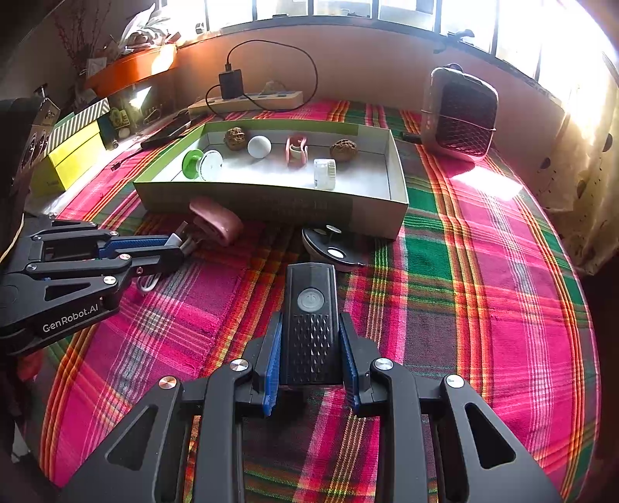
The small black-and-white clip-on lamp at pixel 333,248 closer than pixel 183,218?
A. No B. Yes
B
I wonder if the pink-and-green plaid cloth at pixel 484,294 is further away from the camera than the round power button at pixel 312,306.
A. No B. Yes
B
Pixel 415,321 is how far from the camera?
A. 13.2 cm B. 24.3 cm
A
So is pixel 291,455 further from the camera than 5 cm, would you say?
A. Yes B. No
A
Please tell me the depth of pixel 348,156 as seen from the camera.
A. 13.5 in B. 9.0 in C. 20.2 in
B
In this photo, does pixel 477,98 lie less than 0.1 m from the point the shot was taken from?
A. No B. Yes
A
